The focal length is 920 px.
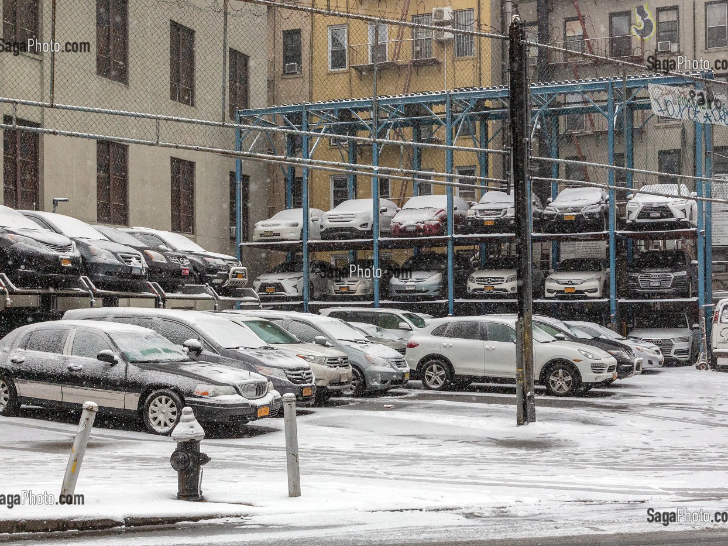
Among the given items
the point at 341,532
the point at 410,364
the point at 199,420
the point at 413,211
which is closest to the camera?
the point at 341,532

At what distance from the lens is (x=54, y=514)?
272 inches

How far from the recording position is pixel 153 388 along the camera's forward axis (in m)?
12.1

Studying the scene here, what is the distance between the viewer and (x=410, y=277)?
2792 cm

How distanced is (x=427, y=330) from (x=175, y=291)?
6421 millimetres

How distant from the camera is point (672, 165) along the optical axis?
36.2 meters

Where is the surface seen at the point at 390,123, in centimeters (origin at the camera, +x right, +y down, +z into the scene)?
(94, -531, 3269)

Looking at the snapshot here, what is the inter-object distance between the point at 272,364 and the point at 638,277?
15.5 meters

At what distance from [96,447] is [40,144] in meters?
15.1

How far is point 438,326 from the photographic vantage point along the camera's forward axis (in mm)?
19123

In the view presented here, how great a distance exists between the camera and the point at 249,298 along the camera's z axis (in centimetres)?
2397

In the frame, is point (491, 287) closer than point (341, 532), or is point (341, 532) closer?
point (341, 532)

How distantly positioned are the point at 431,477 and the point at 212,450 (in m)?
3.05

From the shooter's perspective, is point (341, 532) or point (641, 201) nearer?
point (341, 532)

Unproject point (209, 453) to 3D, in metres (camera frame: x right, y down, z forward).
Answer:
(-1.81, 2.12, 10.80)

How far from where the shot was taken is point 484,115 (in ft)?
103

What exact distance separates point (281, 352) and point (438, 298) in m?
13.7

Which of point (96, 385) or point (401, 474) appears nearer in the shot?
point (401, 474)

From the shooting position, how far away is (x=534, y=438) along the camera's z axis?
487 inches

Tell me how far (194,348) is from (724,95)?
11.8m

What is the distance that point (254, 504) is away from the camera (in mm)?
7521

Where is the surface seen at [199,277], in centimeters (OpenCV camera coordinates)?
(-407, 10, 2286)

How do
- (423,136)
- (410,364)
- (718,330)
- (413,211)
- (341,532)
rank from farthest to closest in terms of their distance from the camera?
(423,136) > (413,211) > (718,330) > (410,364) > (341,532)
